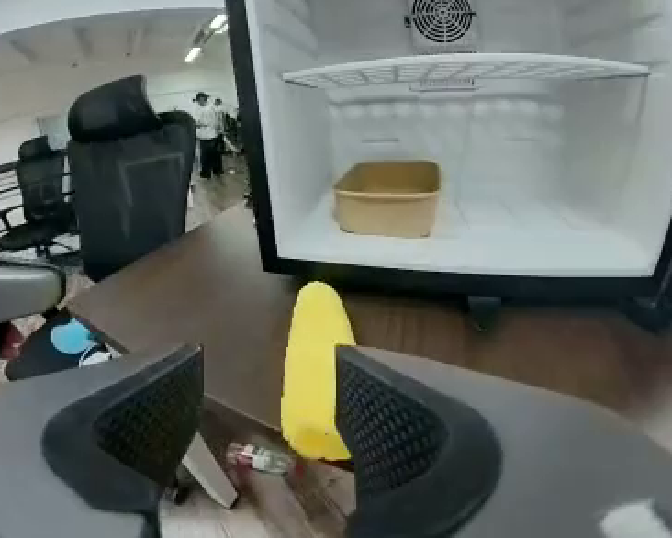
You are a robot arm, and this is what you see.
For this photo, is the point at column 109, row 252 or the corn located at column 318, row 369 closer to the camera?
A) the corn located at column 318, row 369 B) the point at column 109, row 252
A
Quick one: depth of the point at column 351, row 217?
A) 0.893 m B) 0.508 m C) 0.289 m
C
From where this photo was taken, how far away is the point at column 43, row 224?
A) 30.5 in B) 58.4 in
B
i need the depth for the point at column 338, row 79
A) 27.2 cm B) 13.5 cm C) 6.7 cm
A
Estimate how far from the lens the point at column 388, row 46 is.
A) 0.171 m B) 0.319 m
B
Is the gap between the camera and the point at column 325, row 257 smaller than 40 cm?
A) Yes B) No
A
